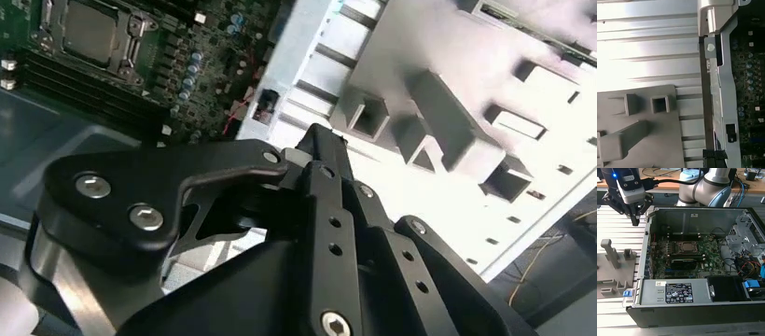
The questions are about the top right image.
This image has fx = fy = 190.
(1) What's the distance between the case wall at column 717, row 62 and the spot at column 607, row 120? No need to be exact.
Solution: 26 cm.
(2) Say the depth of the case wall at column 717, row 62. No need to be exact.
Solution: 22 cm.
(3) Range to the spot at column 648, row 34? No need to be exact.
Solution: 39 cm.
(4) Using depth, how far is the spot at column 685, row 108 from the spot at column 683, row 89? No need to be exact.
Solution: 3 cm.
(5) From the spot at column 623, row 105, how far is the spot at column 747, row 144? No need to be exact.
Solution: 24 cm.
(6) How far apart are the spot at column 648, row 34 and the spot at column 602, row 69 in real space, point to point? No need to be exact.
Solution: 11 cm.
